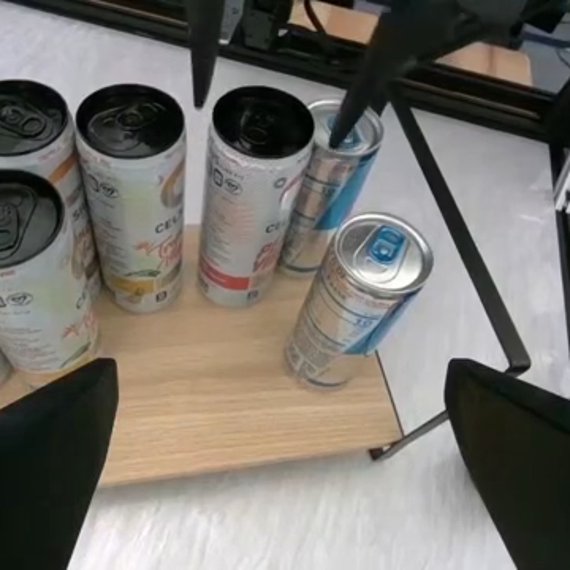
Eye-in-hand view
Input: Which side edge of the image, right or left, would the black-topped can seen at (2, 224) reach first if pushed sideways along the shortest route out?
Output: Left
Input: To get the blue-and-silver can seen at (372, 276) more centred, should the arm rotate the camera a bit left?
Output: No
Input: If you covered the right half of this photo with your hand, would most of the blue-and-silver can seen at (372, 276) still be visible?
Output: No
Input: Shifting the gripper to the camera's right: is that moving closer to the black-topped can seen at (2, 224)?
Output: No
